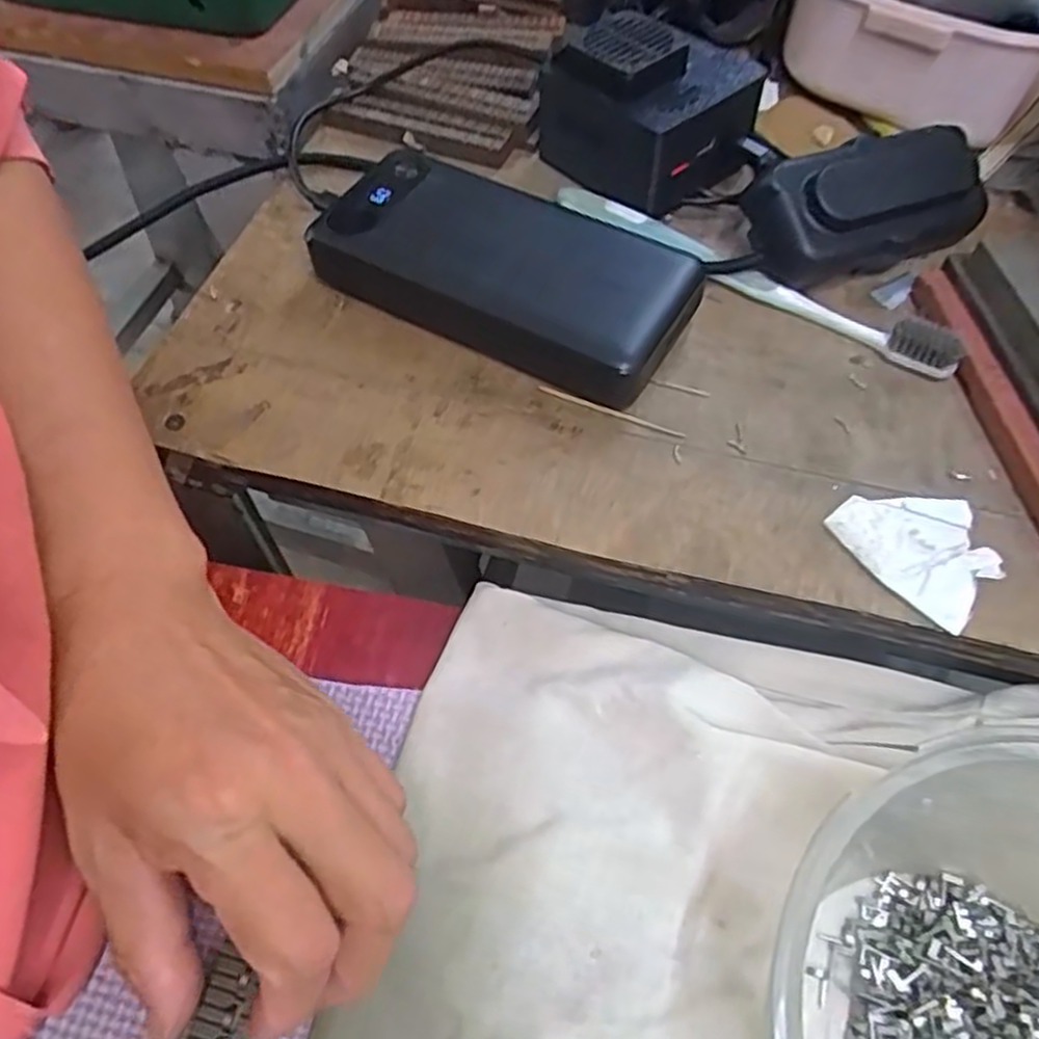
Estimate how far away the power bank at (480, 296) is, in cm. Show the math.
Edges: (320, 214), (672, 348)
Physical span ≈ 15.7 cm
Apparent span = √((672 − 320)² + (348 − 214)²) = 377 px
Focal length ≈ 790 px
Depth = focal length × physical span ÷ apparent span = 790 × 15.7 ÷ 377 = 32.9 cm
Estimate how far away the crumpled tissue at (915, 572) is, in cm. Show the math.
Edges: (831, 512), (970, 618)
Physical span ≈ 6.0 cm
Apparent span = √((970 − 831)² + (618 − 512)²) = 175 px
Depth = focal length × physical span ÷ apparent span = 790 × 6.0 ÷ 175 = 27.1 cm
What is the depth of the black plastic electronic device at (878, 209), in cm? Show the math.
Edges: (749, 242), (977, 171)
Physical span ≈ 10.1 cm
Apparent span = √((977 − 749)² + (242 − 171)²) = 239 px
Depth = focal length × physical span ÷ apparent span = 790 × 10.1 ÷ 239 = 33.4 cm
